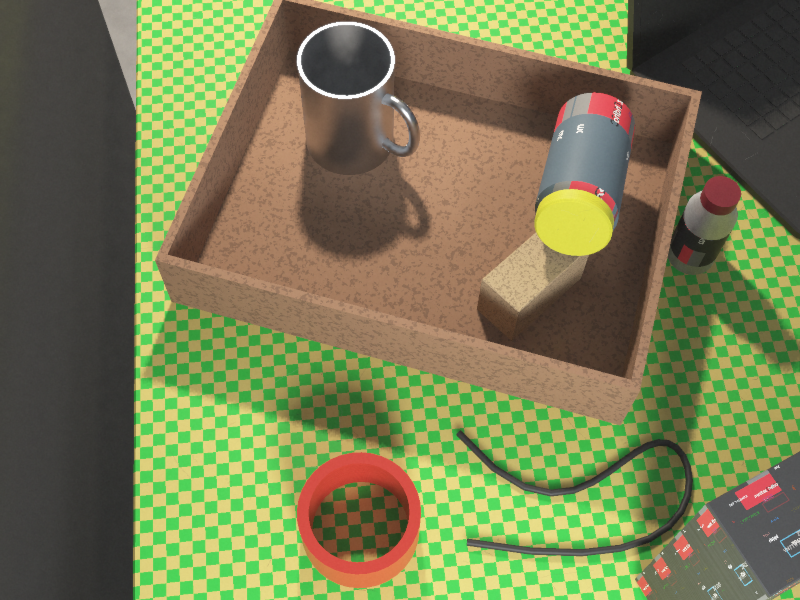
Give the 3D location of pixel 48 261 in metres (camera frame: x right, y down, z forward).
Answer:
(-0.328, -0.036, 0.998)

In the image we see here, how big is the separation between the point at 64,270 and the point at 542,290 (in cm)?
48.2

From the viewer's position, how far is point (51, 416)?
0.962 m

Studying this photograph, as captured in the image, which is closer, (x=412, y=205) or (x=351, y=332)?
(x=351, y=332)

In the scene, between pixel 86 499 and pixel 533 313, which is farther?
pixel 86 499

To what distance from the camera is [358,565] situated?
786mm

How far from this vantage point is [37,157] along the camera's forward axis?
3.257 feet

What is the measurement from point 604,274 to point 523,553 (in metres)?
0.263

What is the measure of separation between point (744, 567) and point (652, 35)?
0.572 meters

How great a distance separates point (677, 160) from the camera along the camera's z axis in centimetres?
92.4

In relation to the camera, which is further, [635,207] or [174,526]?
[635,207]

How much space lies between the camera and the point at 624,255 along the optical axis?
37.76 inches

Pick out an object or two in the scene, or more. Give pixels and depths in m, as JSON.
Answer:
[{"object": "jar", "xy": [584, 174], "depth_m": 0.851}]

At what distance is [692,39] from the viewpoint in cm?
106.1

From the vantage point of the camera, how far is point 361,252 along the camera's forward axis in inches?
37.69

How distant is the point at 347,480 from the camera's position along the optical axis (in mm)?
855

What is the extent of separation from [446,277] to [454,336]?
116 mm

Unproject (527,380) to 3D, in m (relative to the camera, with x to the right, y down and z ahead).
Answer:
(0.103, 0.065, 0.864)
